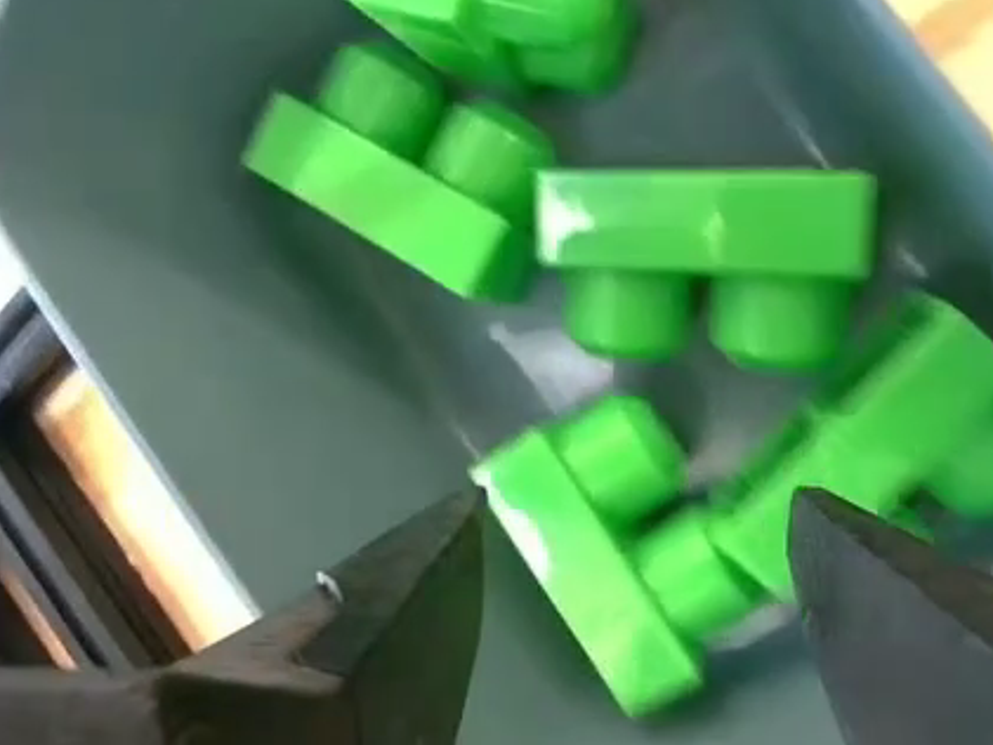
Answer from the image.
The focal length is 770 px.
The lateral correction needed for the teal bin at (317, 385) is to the left.
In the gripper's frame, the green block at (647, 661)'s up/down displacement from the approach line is 0.055 m down.
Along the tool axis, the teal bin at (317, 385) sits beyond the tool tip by 0.078 m.
